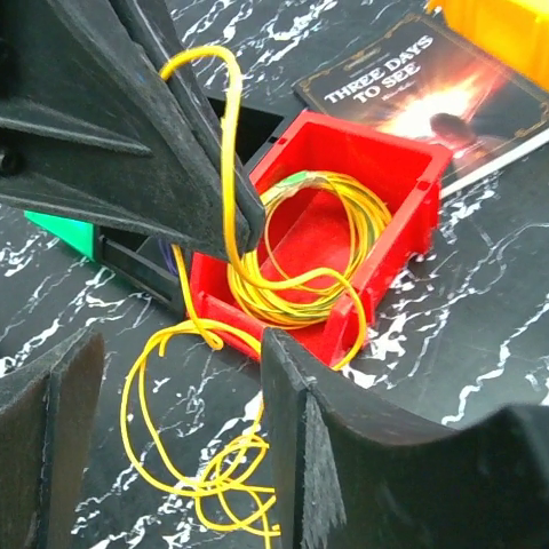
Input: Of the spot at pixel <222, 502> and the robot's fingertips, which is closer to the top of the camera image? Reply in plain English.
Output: The robot's fingertips are nearer the top of the camera image than the spot at pixel <222, 502>.
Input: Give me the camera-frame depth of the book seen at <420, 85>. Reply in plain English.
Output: The camera sees the book seen at <420, 85> at a depth of 45.3 centimeters.
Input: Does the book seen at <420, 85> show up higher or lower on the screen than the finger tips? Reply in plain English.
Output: In the image, the book seen at <420, 85> appears higher than the finger tips.
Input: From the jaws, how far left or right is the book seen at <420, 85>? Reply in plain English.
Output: The lateral shift required before the jaws line up with the book seen at <420, 85> is 21.1 centimeters to the right.
